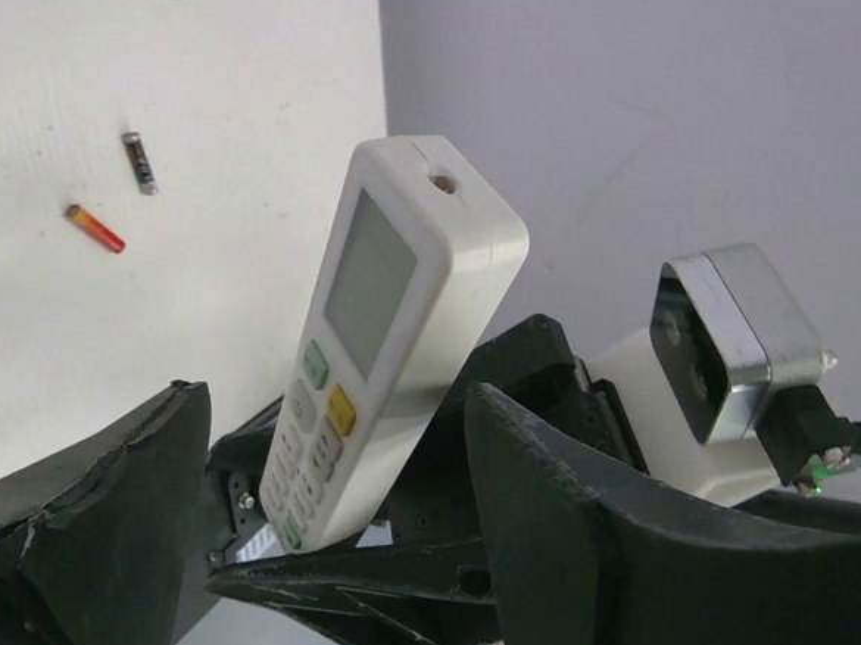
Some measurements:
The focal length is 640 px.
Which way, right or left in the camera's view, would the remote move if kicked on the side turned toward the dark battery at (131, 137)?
Right.
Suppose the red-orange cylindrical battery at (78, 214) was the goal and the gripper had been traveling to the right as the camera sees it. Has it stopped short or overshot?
Overshot.
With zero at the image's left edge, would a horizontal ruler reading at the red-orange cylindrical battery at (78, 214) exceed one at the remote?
No.
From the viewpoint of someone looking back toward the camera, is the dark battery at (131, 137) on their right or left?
Right.
